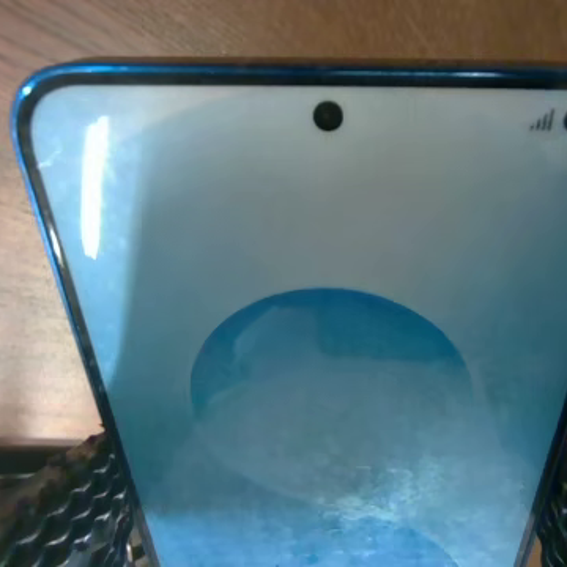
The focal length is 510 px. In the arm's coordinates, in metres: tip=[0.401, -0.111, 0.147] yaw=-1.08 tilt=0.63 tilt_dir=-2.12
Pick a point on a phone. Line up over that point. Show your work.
Phone: pixel (337, 233)
Where the gripper would land: (339, 465)
Gap right in the picture ~ 0.005 m
Gap up in the picture ~ 0.046 m
Picture right, in the arm's axes = (cos(yaw), sin(yaw)) = (cos(-1.08), sin(-1.08)) = (0.471, -0.882)
Picture up, in the arm's axes = (-sin(yaw), cos(yaw)) = (0.882, 0.471)
Move = gap right * picture right + gap up * picture up = 0.005 * (0.471, -0.882) + 0.046 * (0.882, 0.471) = (0.043, 0.017) m
Target = tip + move = (0.401, -0.111) + (0.043, 0.017) = (0.444, -0.094) m
Distance to move = sqrt(0.043**2 + 0.017**2) = 0.046 m
Already lined up (within 0.02 m)? 0.046 >= 0.02, so no
